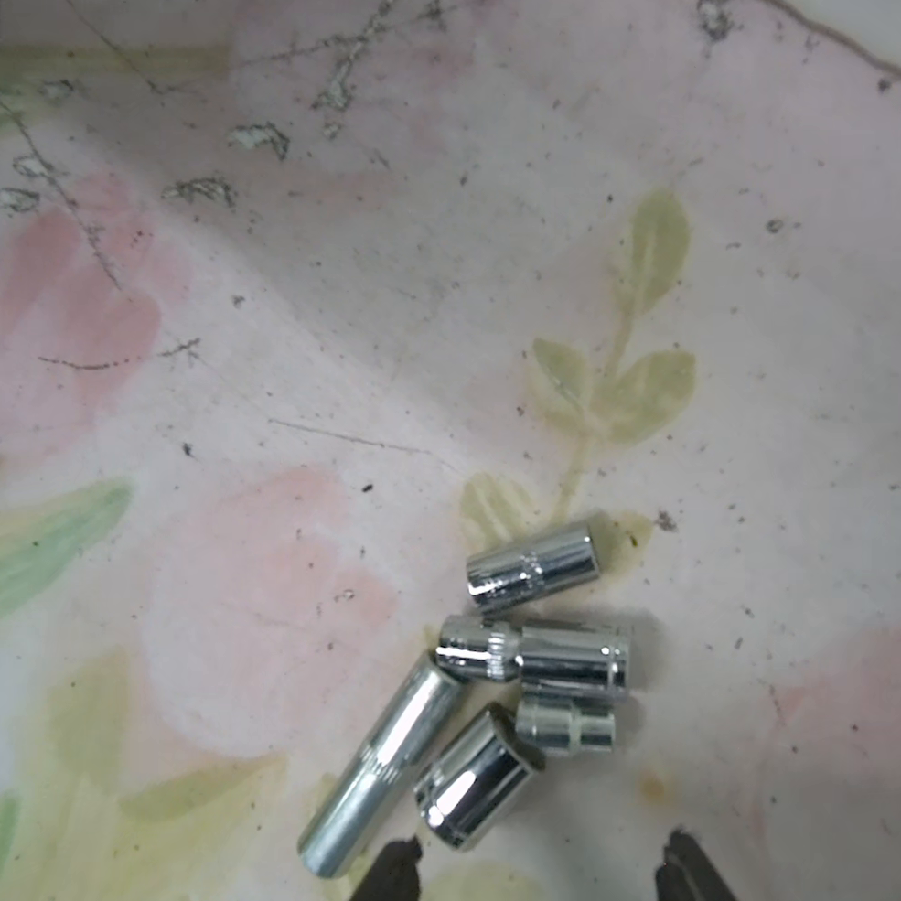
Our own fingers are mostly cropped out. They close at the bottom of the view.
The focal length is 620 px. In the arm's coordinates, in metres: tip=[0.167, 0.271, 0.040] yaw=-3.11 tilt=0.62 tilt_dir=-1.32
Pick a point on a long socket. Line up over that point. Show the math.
Long socket: pixel (377, 771)
Where the gripper would land: (558, 813)
Offset right in the picture ~ -0.035 m
Offset up in the picture ~ 0.009 m
Picture right, in the arm's axes = (cos(yaw), sin(yaw)) = (cos(-3.11), sin(-3.11)) = (-1.000, -0.032)
Picture up, in the arm's axes = (-sin(yaw), cos(yaw)) = (0.032, -1.000)
Move = offset right * picture right + offset up * picture up = -0.035 * (-1.000, -0.032) + 0.009 * (0.032, -1.000) = (0.035, -0.008) m
New position = tip + move = (0.167, 0.271) + (0.035, -0.008) = (0.202, 0.263) m
Distance to move = sqrt(0.035**2 + (-0.008)**2) = 0.036 m
Lined up before moving (within 0.02 m)? 0.036 >= 0.02, so no
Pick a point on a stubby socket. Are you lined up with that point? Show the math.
Stubby socket: pixel (477, 790)
Where the gripper would land: (558, 813)
Offset right in the picture ~ -0.014 m
Offset up in the picture ~ 0.007 m
Picture right, in the arm's axes = (cos(yaw), sin(yaw)) = (cos(-3.11), sin(-3.11)) = (-1.000, -0.032)
Picture up, in the arm's axes = (-sin(yaw), cos(yaw)) = (0.032, -1.000)
Move = offset right * picture right + offset up * picture up = -0.014 * (-1.000, -0.032) + 0.007 * (0.032, -1.000) = (0.014, -0.007) m
New position = tip + move = (0.167, 0.271) + (0.014, -0.007) = (0.181, 0.264) m
Distance to move = sqrt(0.014**2 + (-0.007)**2) = 0.016 m
Lined up (within 0.02 m)? 0.016 < 0.02, so yes
